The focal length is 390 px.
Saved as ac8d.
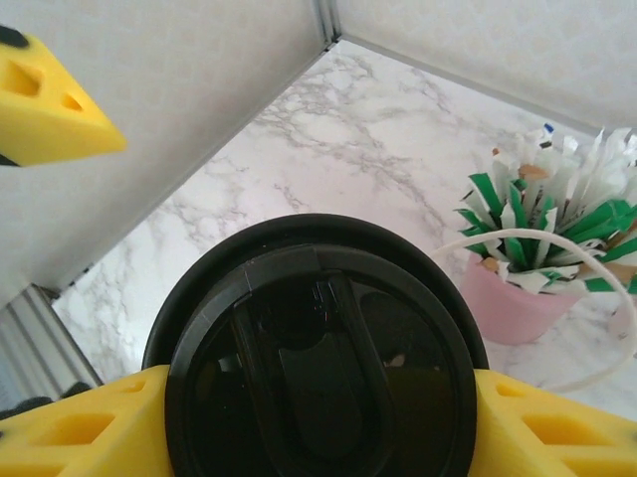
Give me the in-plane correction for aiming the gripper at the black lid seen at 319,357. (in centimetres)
0.0 centimeters to the left; 1.2 centimeters up
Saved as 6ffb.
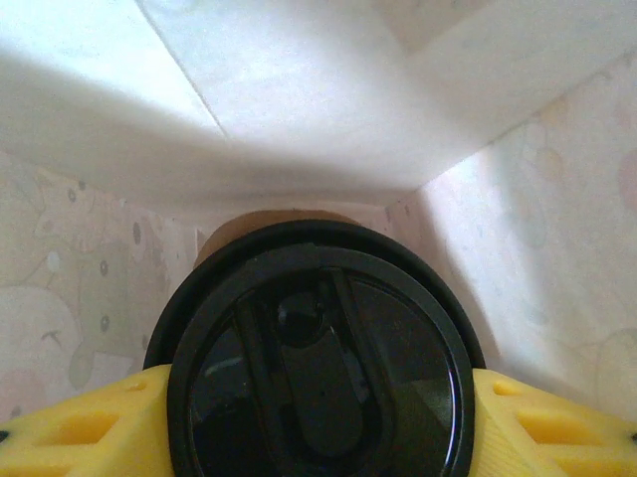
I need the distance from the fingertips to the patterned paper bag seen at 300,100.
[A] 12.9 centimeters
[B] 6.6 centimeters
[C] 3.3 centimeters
[B]
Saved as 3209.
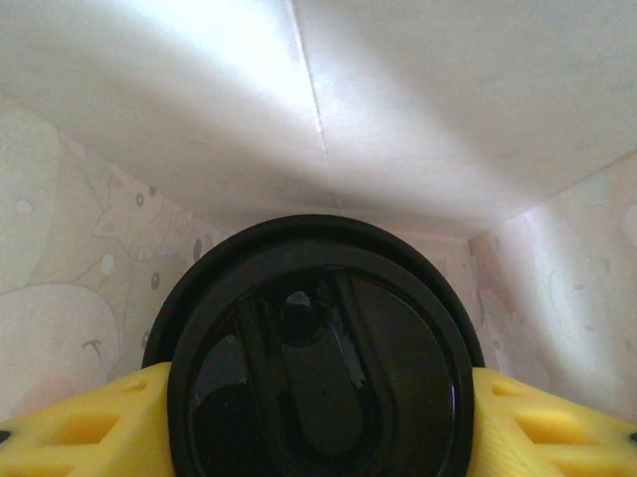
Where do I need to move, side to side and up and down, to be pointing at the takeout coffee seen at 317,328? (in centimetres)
0.1 centimeters to the left; 1.6 centimeters up
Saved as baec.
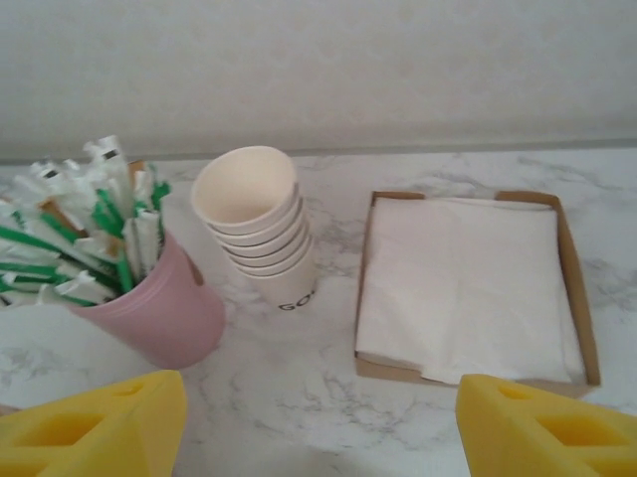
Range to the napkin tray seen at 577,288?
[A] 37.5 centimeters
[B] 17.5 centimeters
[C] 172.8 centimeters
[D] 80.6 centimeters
[A]
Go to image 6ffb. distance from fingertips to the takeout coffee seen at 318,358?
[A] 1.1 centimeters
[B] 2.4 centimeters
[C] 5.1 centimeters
[A]
